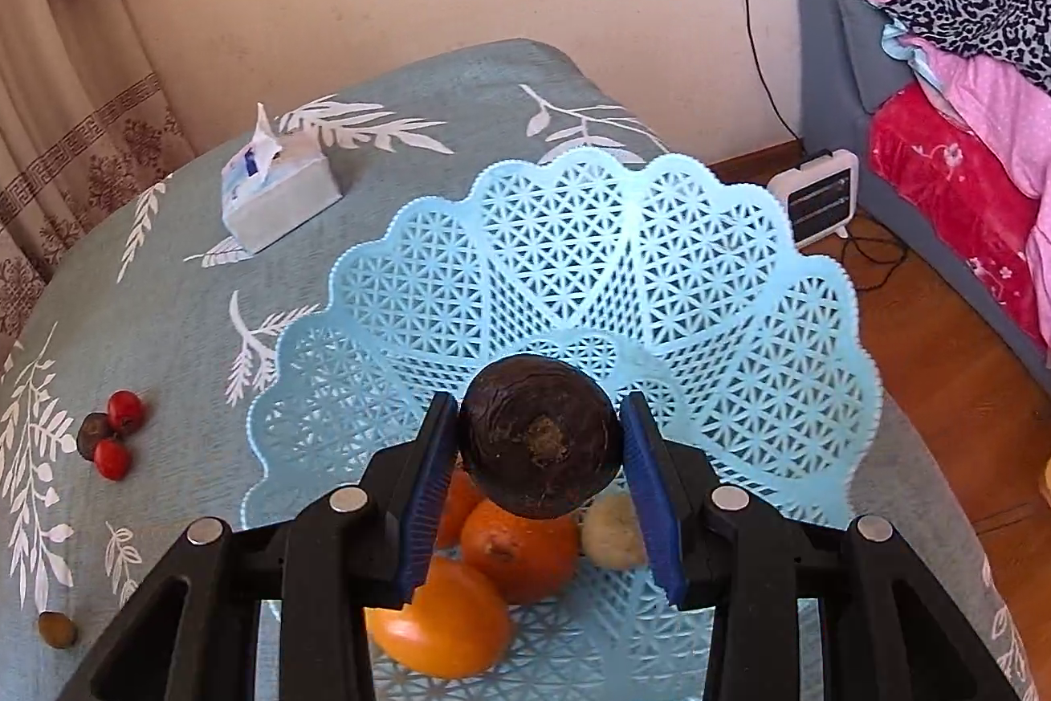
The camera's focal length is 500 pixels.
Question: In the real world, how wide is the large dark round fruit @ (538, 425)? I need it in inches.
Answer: 1.5 in.

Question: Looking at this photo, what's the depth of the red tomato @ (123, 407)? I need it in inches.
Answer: 9.3 in.

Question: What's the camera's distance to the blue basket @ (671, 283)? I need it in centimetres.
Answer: 20.0 cm.

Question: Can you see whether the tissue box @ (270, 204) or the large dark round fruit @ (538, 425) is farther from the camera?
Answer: The tissue box.

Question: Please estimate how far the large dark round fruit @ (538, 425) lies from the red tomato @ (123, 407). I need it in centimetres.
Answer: 30.4 cm.

